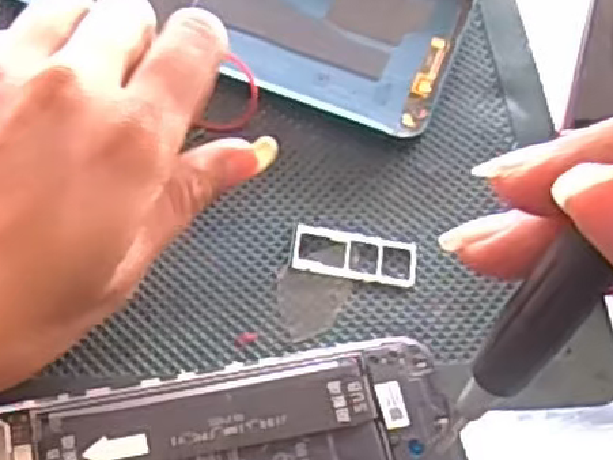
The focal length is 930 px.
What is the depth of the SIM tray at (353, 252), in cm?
28.1
